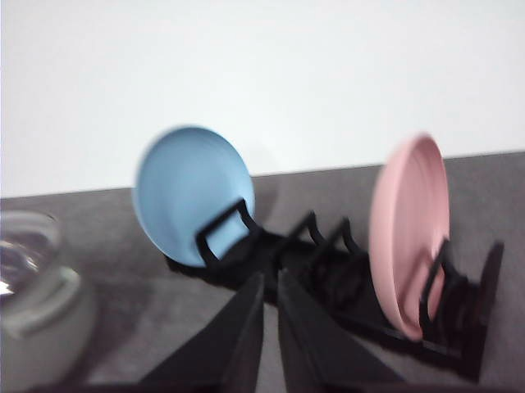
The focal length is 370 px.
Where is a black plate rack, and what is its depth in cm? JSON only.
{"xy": [332, 272], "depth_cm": 47.7}
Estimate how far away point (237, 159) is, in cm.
58.0
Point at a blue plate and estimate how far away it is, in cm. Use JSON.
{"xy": [192, 176], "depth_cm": 53.9}
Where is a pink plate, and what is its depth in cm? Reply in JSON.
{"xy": [408, 214], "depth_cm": 41.2}
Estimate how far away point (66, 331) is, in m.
0.36
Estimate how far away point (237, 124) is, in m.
0.75
